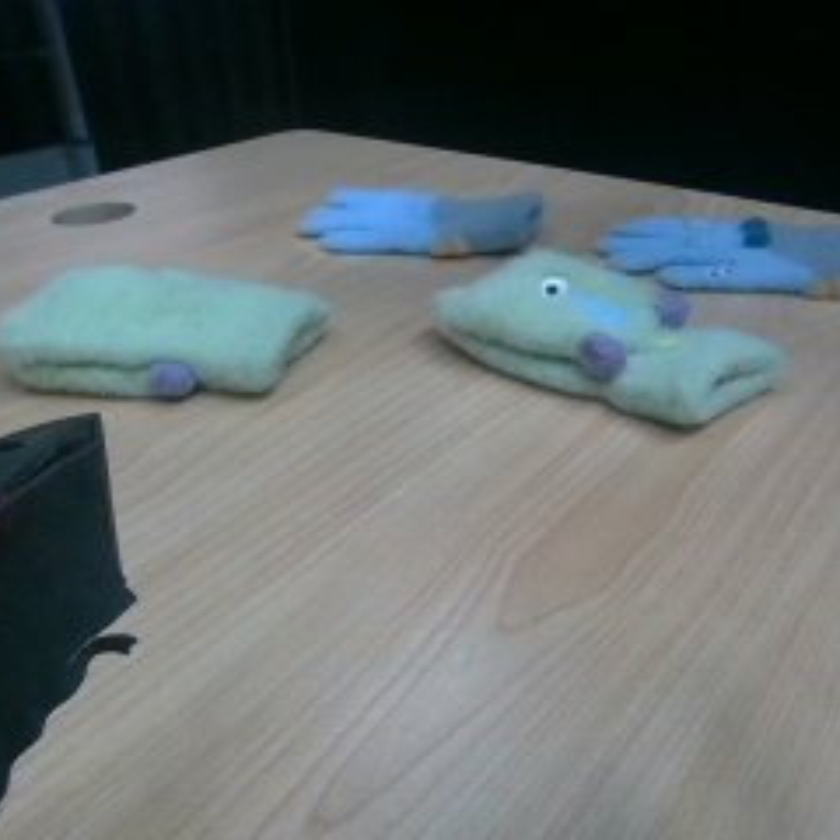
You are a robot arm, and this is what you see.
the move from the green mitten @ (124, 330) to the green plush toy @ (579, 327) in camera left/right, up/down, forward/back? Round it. Right: 16 cm, up: 0 cm, back: 1 cm.
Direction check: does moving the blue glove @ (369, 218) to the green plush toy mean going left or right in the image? Right.
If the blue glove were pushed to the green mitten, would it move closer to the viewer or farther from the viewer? Closer.
